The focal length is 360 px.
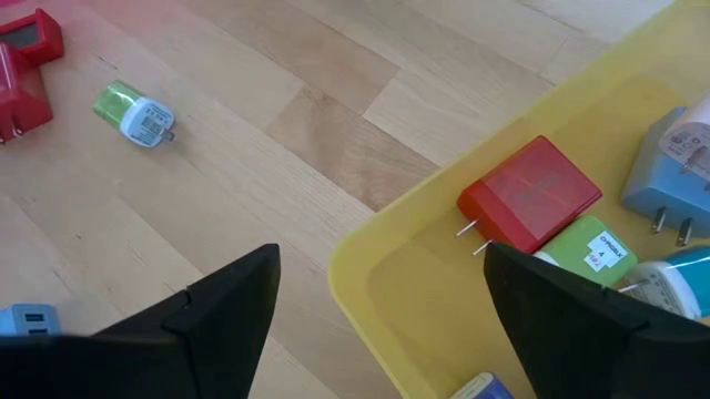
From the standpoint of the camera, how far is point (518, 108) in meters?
0.233

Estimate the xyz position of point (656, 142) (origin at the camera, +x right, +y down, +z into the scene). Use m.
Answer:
(0.168, -0.032, 0.199)

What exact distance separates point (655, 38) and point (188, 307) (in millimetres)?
317

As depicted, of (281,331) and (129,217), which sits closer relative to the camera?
(281,331)

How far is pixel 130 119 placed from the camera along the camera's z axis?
221mm

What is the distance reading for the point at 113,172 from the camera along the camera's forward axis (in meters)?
0.244

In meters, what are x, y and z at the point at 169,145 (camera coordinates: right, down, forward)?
(-0.127, -0.038, 0.246)

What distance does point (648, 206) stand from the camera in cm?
19.5

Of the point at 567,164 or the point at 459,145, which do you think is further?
the point at 459,145

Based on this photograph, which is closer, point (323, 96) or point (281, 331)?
point (281, 331)

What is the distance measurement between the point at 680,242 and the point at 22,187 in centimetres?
40.8

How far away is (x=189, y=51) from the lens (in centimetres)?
27.1

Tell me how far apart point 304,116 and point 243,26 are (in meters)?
0.097

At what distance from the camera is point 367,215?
219 mm

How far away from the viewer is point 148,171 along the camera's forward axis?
24.1cm

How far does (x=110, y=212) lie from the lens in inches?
9.21

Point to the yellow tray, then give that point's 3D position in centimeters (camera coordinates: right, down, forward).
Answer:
(377, 276), at (1.3, 4.4, 20.6)
